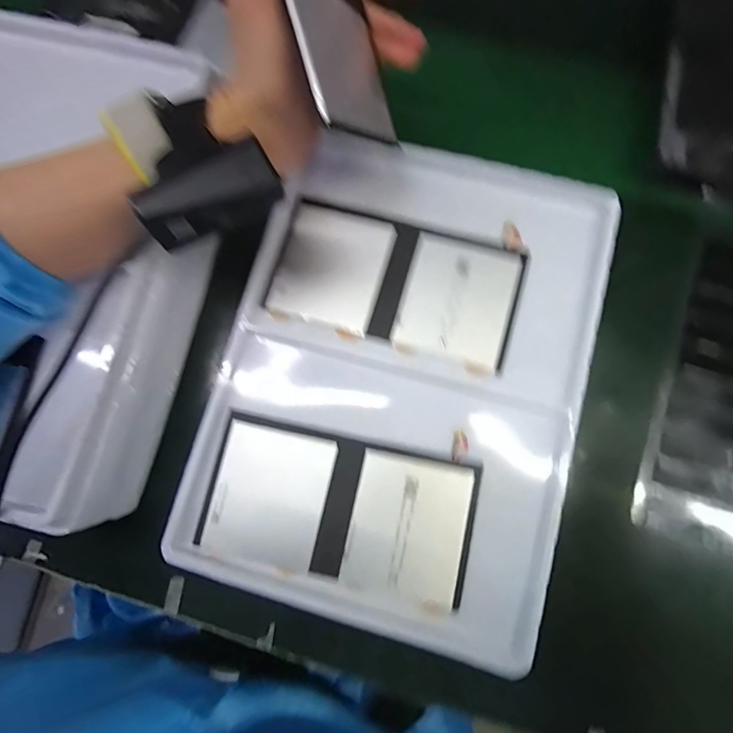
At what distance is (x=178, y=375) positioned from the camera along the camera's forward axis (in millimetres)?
321

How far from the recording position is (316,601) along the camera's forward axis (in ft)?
0.890

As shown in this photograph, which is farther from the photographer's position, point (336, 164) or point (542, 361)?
point (336, 164)

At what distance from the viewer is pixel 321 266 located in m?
0.306

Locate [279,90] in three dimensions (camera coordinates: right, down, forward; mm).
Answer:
(-47, -148, 225)

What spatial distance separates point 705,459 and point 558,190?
219 mm

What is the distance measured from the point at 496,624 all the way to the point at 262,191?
287mm

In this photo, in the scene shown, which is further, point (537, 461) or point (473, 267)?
point (473, 267)

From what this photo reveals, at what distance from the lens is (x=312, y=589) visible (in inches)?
10.68

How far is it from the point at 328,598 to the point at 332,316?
18.8cm

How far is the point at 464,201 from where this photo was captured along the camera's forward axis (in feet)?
1.019

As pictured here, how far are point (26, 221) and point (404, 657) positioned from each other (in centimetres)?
34.9

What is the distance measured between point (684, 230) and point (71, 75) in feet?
1.610

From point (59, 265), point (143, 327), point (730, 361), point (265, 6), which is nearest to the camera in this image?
point (265, 6)

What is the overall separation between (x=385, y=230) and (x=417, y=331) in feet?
0.264

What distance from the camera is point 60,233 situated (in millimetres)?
226

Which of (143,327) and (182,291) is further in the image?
(182,291)

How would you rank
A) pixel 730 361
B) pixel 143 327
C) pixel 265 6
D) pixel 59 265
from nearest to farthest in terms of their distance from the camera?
pixel 265 6 < pixel 59 265 < pixel 143 327 < pixel 730 361

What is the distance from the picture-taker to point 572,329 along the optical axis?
289 millimetres

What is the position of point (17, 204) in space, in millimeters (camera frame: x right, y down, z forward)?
(-179, -83, 215)

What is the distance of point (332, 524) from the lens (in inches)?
10.83

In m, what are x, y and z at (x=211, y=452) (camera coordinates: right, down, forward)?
(-0.106, 0.058, 0.286)

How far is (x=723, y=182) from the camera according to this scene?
0.321 m
